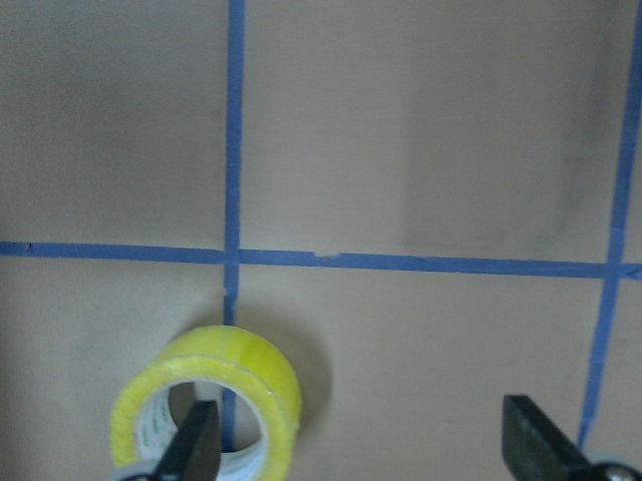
**Question:** I need the approach-axis distance from the fingertips to the tape located at column 228, row 356. Answer in millimetres. Tell me briefly.
**Answer:** 112 mm or so.

**Question:** Hey, is the hand aimed at the tape located at column 228, row 356 to within about 38 mm? Reply YES or NO.
**Answer:** NO.

